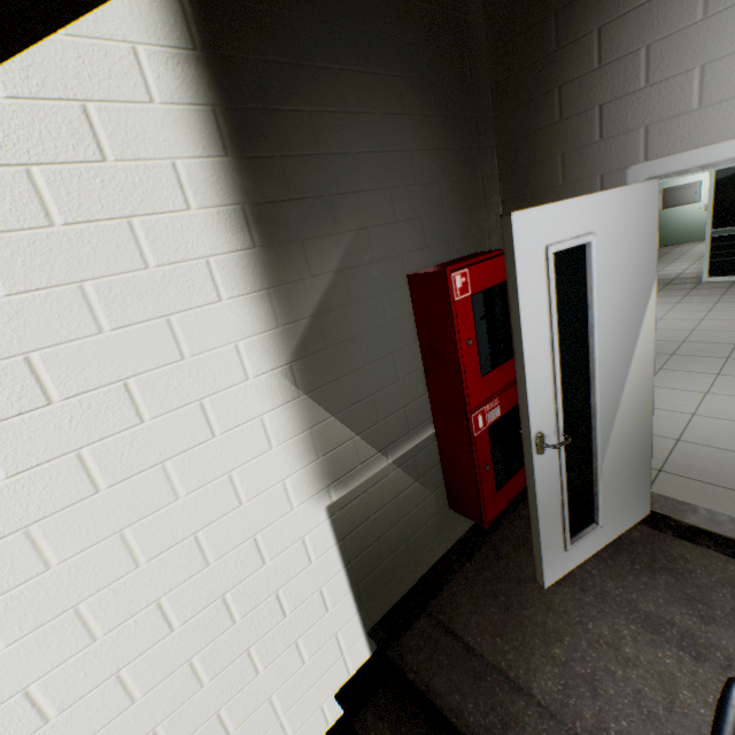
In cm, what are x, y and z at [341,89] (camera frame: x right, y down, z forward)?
(-12, -125, 165)

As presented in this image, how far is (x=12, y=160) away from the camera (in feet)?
3.38

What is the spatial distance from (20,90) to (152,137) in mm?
322

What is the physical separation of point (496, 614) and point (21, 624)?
2117mm

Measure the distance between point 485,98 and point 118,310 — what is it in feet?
7.83

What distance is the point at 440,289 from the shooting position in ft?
6.18

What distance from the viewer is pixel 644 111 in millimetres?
1802

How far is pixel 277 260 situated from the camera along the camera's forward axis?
155 centimetres

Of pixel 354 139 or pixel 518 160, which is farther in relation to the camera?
pixel 518 160

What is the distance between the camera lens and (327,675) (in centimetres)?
199

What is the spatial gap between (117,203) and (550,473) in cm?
222

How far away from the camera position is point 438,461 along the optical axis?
238 centimetres

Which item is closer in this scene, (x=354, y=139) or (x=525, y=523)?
(x=354, y=139)

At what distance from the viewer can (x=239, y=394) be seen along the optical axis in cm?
151

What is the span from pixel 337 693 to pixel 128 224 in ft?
8.19

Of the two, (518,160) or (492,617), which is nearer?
(492,617)

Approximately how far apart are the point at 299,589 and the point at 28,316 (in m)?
1.59

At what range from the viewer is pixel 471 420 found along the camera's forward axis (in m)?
2.08

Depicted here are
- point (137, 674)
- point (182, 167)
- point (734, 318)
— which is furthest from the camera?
point (734, 318)

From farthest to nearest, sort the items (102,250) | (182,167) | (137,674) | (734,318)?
(734,318)
(137,674)
(182,167)
(102,250)

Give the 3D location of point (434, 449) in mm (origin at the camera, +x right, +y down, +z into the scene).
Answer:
(429, 524, 2346)

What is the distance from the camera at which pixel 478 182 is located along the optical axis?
232 cm

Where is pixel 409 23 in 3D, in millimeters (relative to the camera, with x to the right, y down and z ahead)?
(210, -1726, 1844)
